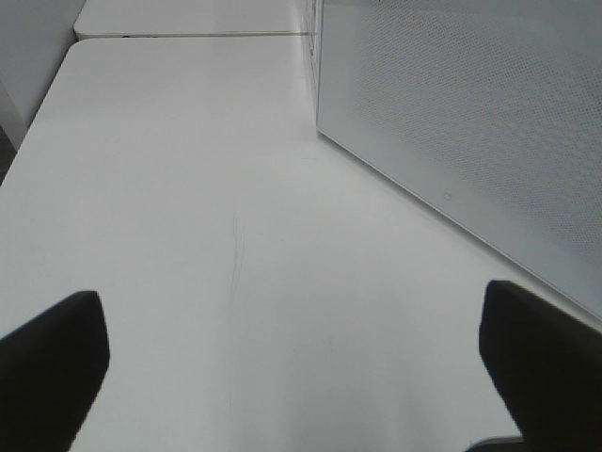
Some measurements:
The camera depth at the point at <502, 382> is 113 mm.
The distance between the lens and the point at <60, 294> is 418 mm.
Of the point at <79, 399> and the point at <535, 238>, the more distant from the viewpoint is the point at <535, 238>.
The point at <169, 72> appears at a camera distance of 683 mm.
From where the picture was taken, the point at <360, 162> is about 539 mm away.
The depth of the point at <210, 225> is 474 mm.
